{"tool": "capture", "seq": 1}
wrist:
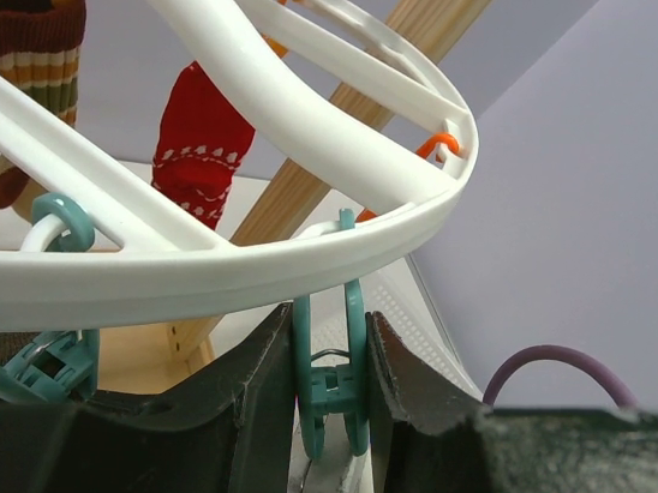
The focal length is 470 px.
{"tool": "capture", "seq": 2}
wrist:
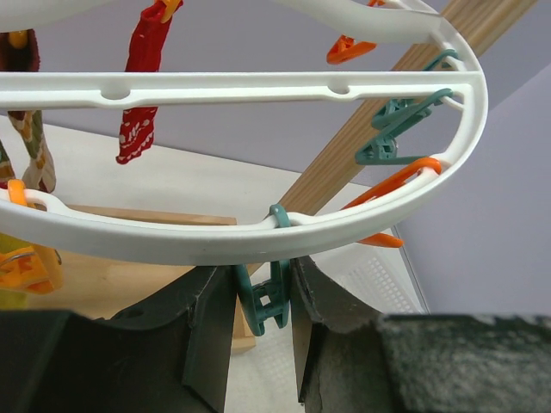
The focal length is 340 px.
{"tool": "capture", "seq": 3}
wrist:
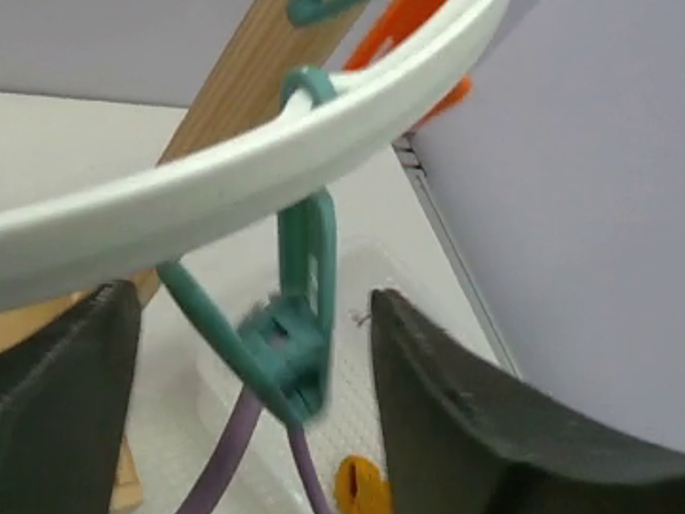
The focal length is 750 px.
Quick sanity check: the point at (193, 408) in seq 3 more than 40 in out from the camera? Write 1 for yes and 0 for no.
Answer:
0
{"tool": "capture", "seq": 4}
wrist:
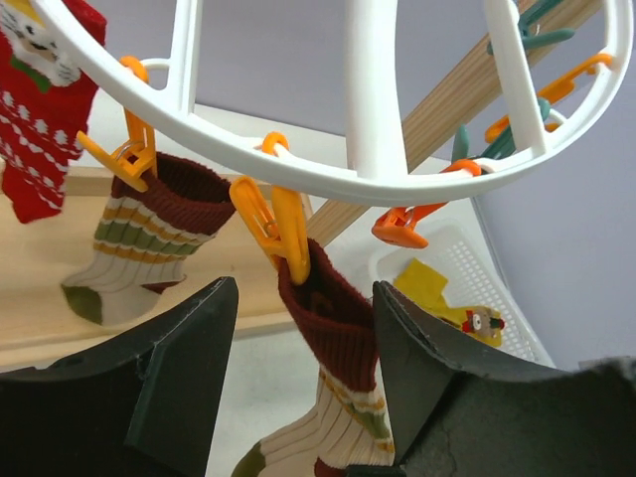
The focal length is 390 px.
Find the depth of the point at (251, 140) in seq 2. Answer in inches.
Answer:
29.6 in.
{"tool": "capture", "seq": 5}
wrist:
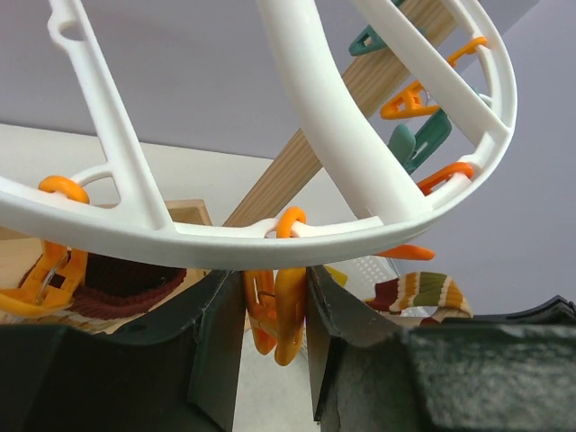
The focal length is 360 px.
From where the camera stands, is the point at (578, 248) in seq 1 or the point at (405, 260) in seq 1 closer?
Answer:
The point at (578, 248) in seq 1.
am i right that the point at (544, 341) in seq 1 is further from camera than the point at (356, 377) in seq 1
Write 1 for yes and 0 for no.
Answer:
1
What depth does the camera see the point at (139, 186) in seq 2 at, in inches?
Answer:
25.3 in.
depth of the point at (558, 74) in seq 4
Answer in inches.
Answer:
28.6 in.
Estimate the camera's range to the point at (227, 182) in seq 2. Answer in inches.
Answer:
29.5 in.
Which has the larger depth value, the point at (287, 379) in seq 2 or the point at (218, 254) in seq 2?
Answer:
The point at (287, 379) in seq 2.
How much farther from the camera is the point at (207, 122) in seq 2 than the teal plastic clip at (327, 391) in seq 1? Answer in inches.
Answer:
22.2 in.
